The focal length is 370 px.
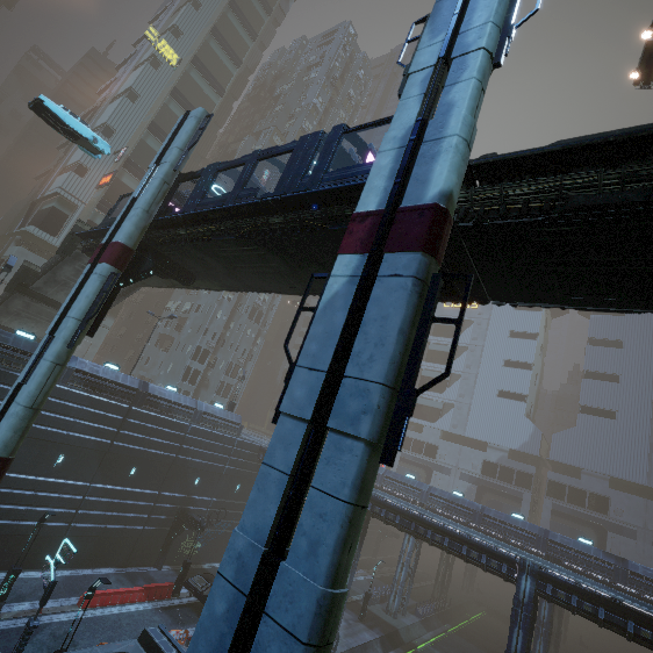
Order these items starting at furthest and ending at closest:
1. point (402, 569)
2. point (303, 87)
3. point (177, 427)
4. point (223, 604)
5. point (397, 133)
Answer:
point (303, 87), point (402, 569), point (177, 427), point (397, 133), point (223, 604)

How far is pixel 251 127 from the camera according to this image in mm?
72692

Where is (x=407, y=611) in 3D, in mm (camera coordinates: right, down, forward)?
(9493, 33371, 44585)

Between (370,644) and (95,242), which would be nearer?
(95,242)

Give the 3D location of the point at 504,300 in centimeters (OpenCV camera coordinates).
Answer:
(548, -82, 1135)

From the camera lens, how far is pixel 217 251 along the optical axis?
15.7 meters

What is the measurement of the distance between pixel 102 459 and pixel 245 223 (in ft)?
83.4

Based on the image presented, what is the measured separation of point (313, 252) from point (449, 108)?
6108mm

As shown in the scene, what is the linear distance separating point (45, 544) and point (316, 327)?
103ft

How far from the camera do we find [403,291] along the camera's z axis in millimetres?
6553

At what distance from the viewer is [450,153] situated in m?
7.38

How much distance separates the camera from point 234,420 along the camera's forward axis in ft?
128

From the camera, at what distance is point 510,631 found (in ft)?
78.9

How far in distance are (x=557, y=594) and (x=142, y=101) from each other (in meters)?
63.4

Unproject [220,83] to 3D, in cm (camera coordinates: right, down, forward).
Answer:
(-1509, -3466, 5190)

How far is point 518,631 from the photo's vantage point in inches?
1014

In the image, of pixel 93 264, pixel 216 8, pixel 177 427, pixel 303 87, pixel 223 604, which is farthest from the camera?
pixel 303 87

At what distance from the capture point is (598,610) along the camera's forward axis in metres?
22.2

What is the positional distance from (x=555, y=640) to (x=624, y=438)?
29.3 m

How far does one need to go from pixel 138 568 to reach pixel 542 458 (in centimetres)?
5941

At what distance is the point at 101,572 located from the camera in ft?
95.7

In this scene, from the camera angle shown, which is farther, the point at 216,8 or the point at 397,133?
the point at 216,8

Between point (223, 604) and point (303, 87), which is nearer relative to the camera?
point (223, 604)
